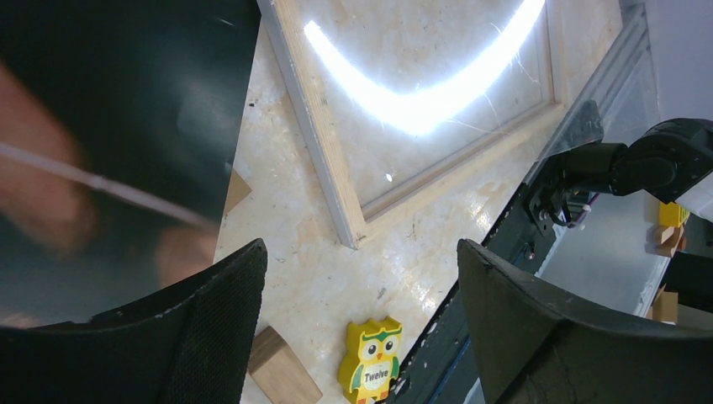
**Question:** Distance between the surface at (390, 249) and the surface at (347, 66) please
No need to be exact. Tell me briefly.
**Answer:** Around 16 cm, point to point.

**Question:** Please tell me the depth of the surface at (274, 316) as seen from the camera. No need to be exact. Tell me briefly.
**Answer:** I'd say 27 cm.

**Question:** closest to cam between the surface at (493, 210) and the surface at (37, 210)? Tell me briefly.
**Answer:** It's the surface at (37, 210).

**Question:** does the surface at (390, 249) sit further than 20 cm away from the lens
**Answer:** yes

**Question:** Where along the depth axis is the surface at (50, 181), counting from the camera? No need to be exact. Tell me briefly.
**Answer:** I'd say 18 cm.

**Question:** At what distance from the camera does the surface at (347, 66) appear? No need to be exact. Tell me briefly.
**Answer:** 27 cm from the camera.

